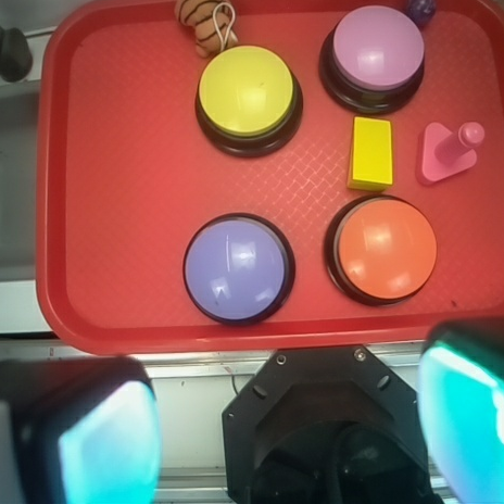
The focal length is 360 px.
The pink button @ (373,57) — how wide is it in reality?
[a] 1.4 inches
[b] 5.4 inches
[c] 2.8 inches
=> c
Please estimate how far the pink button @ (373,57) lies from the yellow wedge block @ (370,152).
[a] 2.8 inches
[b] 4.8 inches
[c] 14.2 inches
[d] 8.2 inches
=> a
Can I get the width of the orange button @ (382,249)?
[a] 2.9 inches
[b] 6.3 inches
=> a
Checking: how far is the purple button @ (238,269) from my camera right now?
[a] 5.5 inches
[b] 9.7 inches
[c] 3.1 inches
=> b
